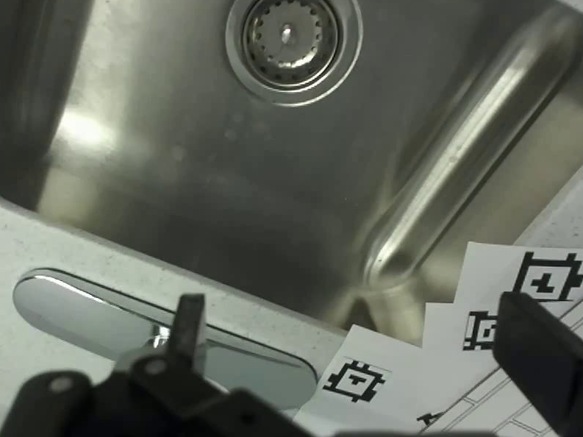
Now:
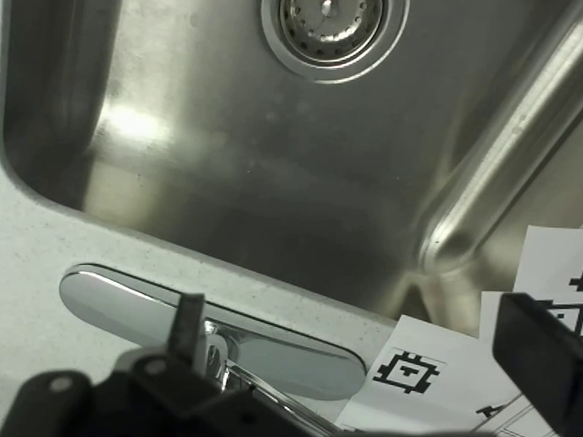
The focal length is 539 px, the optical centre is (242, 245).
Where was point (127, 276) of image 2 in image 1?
[86, 282]
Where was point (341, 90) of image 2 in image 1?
[296, 113]
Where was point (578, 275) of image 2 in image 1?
[510, 288]
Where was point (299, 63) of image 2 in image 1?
[259, 85]
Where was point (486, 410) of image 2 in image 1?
[425, 418]
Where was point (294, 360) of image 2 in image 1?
[249, 368]
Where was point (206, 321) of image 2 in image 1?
[165, 327]
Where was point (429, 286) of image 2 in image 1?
[374, 301]
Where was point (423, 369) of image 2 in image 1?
[370, 378]
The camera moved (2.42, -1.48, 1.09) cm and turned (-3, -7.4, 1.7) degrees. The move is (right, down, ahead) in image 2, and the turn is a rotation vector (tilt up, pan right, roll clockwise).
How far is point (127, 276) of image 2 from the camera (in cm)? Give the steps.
Same point in image 1: (86, 282)
Lens distortion: small
With the camera's turn undone = (86, 282) rotated by (3, 7.4, -1.7) degrees = (160, 257)
Parallax in x = 160 - 127 = 33 px
Pixels from centre = 160 - 242 = -82 px
Depth = (focal length * move right - pixels from centre * move ahead) / parallax = (539 * 2.42 - (-82) * 1.09) / 33 = (1304.38 - (-89.38)) / 33 = 1393.76 / 33 = 42.2 cm
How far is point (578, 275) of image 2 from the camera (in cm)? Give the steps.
Same point in image 1: (510, 288)
Lens distortion: small
With the camera's turn undone = (510, 288) rotated by (3, 7.4, -1.7) degrees = (603, 252)
Parallax in x = 603 - 578 = 25 px
Pixels from centre = 603 - 242 = 361 px
Depth = (focal length * move right - pixels from centre * move ahead) / parallax = (539 * 2.42 - 361 * 1.09) / 25 = (1304.38 - 393.49) / 25 = 910.89 / 25 = 36.4 cm
